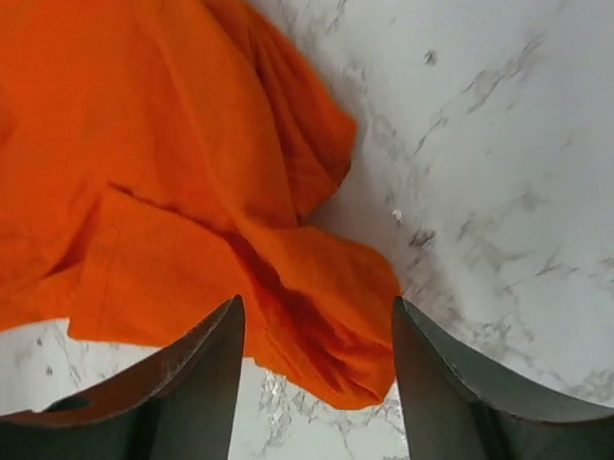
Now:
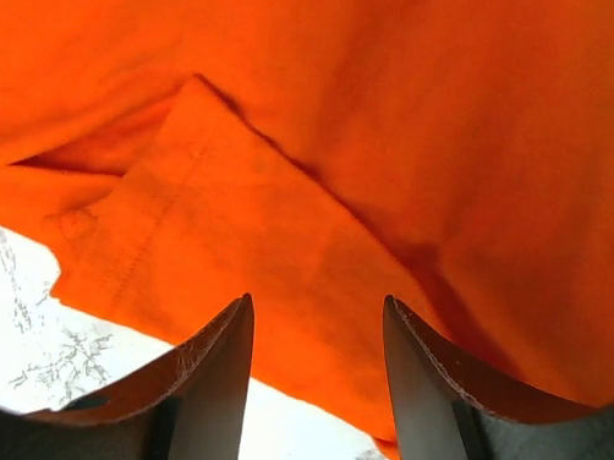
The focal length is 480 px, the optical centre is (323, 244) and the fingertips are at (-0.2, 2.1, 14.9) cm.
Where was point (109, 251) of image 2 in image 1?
[90, 296]
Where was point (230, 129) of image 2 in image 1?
[128, 203]
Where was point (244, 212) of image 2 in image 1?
[147, 246]
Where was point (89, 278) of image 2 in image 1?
[84, 316]
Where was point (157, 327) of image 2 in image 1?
[124, 335]
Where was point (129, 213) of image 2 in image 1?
[94, 270]
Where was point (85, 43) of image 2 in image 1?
[59, 193]
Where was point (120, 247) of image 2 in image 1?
[95, 292]
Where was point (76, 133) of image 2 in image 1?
[64, 240]
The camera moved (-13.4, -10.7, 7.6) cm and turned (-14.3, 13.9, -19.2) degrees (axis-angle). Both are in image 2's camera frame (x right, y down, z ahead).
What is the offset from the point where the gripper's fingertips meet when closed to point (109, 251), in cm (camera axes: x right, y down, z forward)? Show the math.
In image 1: (90, 296)
Lens distortion: small
Corrected for the turn = (90, 296) rotated by (14.3, -13.9, 19.2) degrees = (-68, 57)
Parallax in y = 57 - 251 = -194 px
Pixels from centre = 57 - 244 = -187 px
Depth = (focal length × move down - pixels from centre × move ahead) / parallax = (480 × (-10.7) - (-187) × 7.6) / (-194) = (-5136 - (-1421.2)) / (-194) = -3714.8 / (-194) = 19.1 cm
Right of the camera = (x - centre x) × depth / focal length = (109 - 323) × 19.1 / 480 = -8.5 cm
Down from the camera = (y - centre y) × depth / focal length = (251 - 244) × 19.1 / 480 = 0.3 cm
From the fingertips = (right, down, depth) - fingertips = (-8.5, 0.3, 19.1) - (-0.2, 2.1, 14.9) = (-8.3, -1.8, 4.2) cm
If I closed now, would that point be between the fingertips? no
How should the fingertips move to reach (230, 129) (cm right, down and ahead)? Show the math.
In image 1: (128, 203)
Lens distortion: small
Corrected for the turn = (128, 203) rotated by (14.3, -13.9, 19.2) degrees = (7, -38)
Parallax in x = 7 - 230 = -223 px
Pixels from centre = 7 - 323 = -316 px
Depth = (focal length × move right - pixels from centre × move ahead) / parallax = (480 × (-13.4) - (-316) × 7.6) / (-223) = (-6432 - (-2401.6)) / (-223) = -4030.4 / (-223) = 18.1 cm
Right of the camera = (x - centre x) × depth / focal length = (230 - 323) × 18.1 / 480 = -3.5 cm
Down from the camera = (y - centre y) × depth / focal length = (129 - 244) × 18.1 / 480 = -4.3 cm
From the fingertips = (right, down, depth) - fingertips = (-3.5, -4.3, 18.1) - (-0.2, 2.1, 14.9) = (-3.3, -6.4, 3.2) cm
If I closed now, would that point be between the fingertips? no
